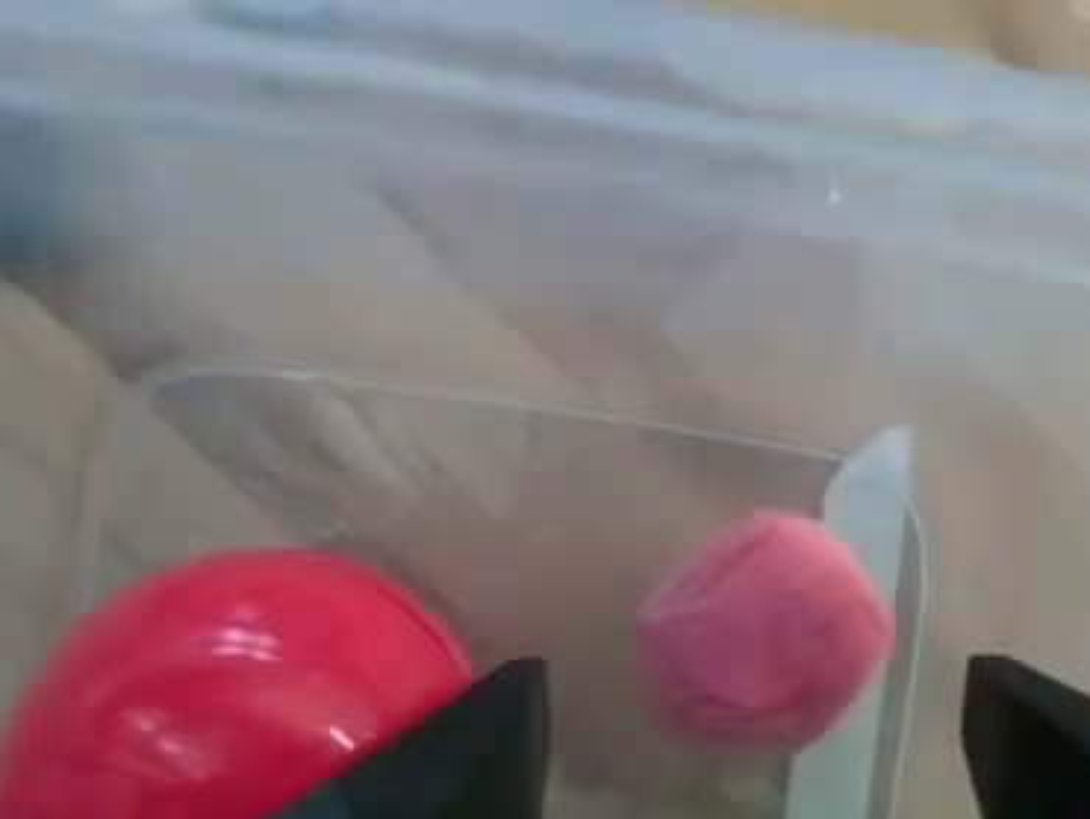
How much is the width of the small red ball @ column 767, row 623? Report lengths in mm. approximately 32 millimetres
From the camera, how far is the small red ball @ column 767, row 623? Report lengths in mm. approximately 117 millimetres
